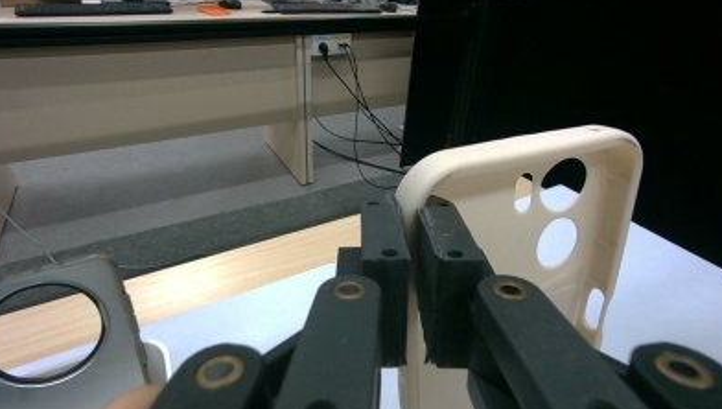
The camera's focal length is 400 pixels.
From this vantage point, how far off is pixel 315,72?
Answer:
Approximately 165.5 centimeters
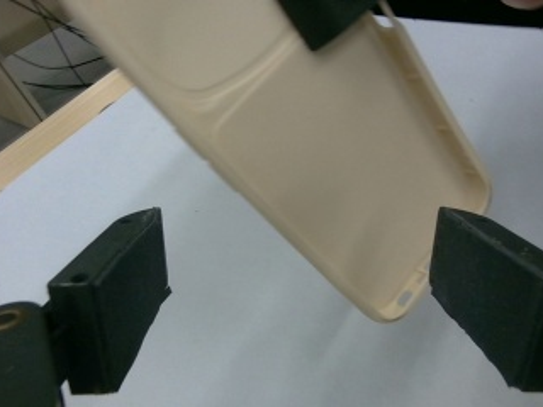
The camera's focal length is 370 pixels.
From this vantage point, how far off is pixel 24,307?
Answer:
Approximately 6.4 centimeters
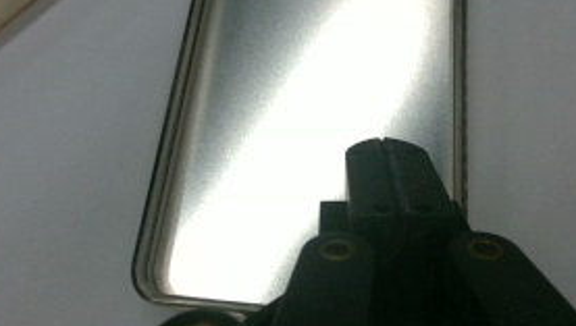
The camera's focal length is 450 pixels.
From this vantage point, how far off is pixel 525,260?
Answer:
Approximately 6.4 centimeters
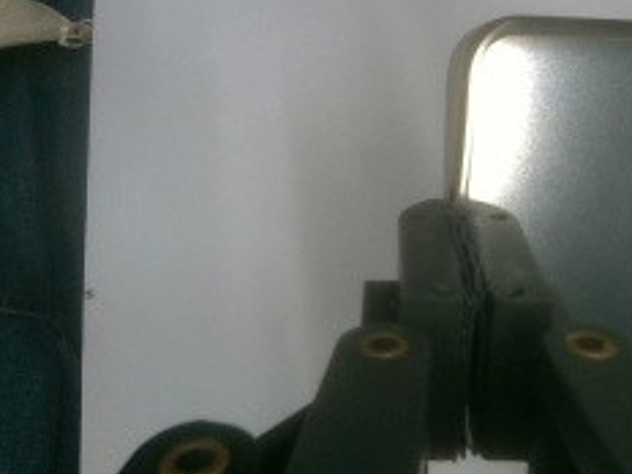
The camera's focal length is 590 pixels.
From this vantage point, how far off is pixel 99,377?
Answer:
Approximately 19.6 centimeters
